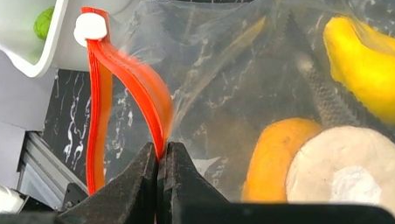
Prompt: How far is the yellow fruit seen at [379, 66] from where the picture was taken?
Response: 26.2 cm

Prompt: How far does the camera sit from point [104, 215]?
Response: 7.9 cm

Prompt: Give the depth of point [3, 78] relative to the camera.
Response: 74.3 cm

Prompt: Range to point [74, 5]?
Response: 46.5 cm

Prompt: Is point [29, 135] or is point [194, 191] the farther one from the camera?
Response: point [29, 135]

